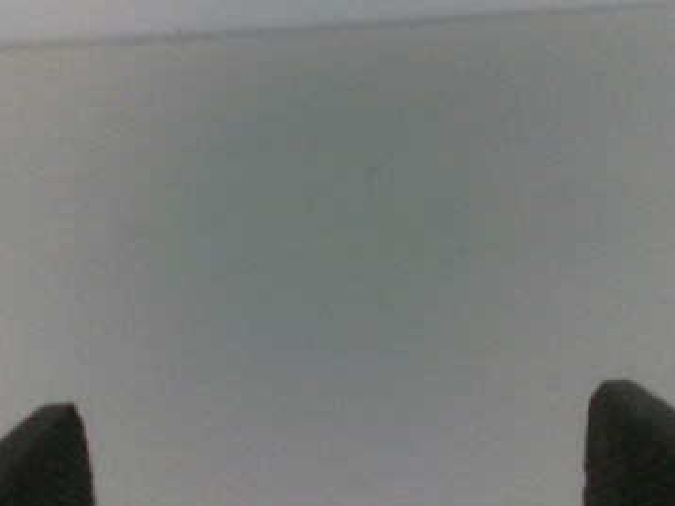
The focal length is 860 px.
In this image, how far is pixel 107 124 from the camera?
560mm

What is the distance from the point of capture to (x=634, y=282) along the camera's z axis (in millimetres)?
492

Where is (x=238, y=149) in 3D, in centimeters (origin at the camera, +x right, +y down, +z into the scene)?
(-6.3, -6.6, 54.8)

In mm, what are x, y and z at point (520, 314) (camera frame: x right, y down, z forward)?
(102, 34, 482)

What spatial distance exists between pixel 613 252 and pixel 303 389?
0.198 metres

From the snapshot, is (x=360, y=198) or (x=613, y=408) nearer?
(x=613, y=408)

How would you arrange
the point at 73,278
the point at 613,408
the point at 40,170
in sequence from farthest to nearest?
1. the point at 40,170
2. the point at 73,278
3. the point at 613,408

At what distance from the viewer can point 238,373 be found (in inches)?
18.29

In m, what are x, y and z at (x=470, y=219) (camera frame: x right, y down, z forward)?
(0.080, -0.020, 0.517)

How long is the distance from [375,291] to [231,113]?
0.164 meters

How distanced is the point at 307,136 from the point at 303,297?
0.120 m

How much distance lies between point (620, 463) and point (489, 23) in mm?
537

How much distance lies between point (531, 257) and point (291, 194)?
148mm

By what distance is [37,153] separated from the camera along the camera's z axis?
1.797ft

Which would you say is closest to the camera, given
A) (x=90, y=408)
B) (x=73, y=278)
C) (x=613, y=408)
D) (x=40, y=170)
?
(x=613, y=408)

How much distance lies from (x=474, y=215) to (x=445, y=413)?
12.9 cm

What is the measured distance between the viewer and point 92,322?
482 mm

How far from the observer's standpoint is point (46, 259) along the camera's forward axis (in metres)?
0.505

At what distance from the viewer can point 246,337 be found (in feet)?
1.562

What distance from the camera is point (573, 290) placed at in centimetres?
49.0

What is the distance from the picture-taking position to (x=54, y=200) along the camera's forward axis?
528 mm
